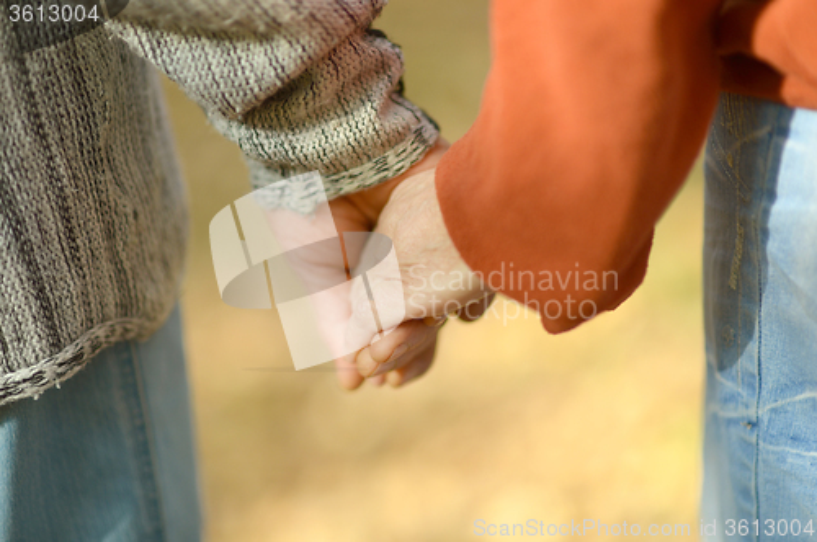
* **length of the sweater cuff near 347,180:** 4.1 inches
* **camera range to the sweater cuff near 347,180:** 18.0 inches
